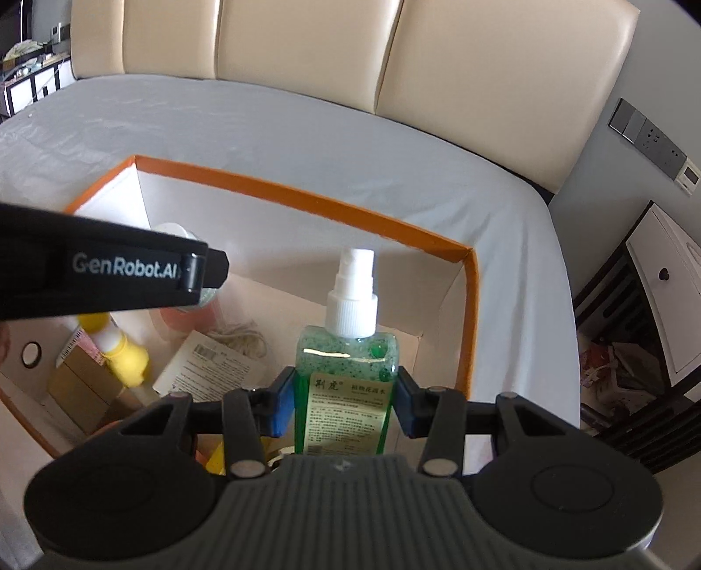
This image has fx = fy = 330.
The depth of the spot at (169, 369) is 0.210 m.
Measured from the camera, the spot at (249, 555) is 0.035 m away.
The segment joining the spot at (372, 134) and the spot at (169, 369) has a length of 0.568 m.
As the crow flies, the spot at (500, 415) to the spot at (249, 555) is 0.071 m.
